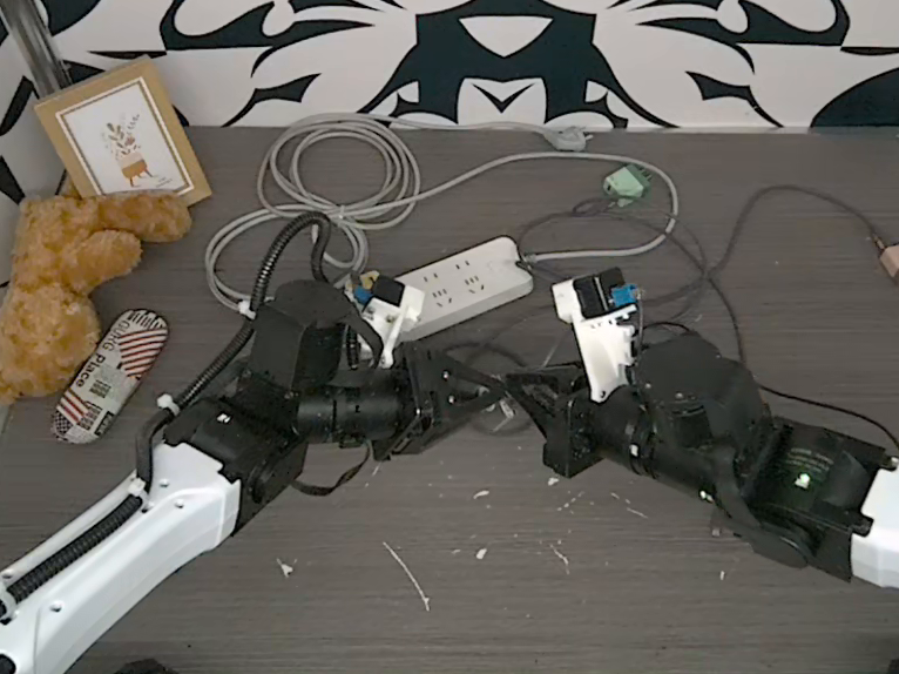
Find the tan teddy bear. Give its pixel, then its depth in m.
(68, 245), 0.991 m
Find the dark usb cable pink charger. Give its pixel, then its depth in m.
(718, 248), 1.114 m
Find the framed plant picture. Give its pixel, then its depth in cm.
(121, 133), 107.3 cm
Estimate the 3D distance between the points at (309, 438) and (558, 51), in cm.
69.1
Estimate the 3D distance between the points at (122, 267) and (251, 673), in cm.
44.3
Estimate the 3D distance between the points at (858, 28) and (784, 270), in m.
0.33
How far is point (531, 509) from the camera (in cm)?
90.1
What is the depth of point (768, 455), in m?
0.59
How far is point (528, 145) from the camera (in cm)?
121.1
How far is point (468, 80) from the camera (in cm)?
120.2
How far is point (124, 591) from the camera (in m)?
0.50
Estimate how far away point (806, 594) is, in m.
0.85
